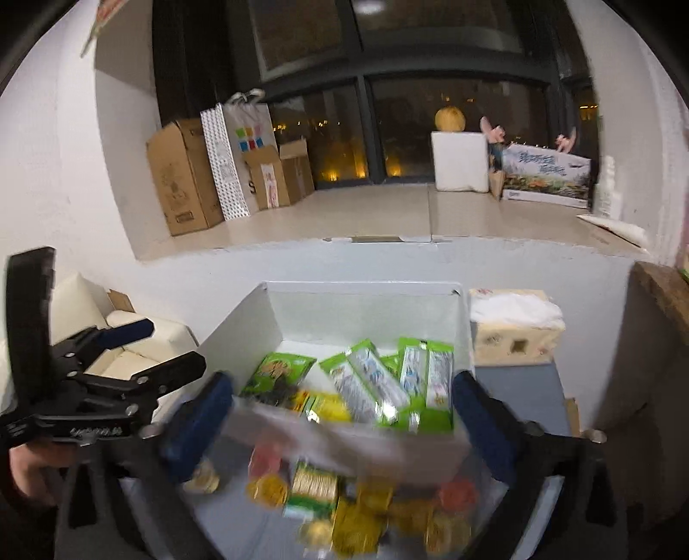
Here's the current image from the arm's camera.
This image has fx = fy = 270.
delta depth the surface at (348, 275) vs the open white cardboard box at (362, 309)?

0.14 m

What's the distance from my viewpoint to the surface at (129, 385)?

0.11 m

closer one? the surface at (333, 465) / the surface at (535, 299)

the surface at (333, 465)

need distance the surface at (354, 118) to the open white cardboard box at (362, 309)

0.80 m

Is the surface at (354, 118) nearer the camera than the surface at (220, 387), or is it the reverse?

the surface at (220, 387)

Depth to the surface at (218, 197), please.

0.79 m

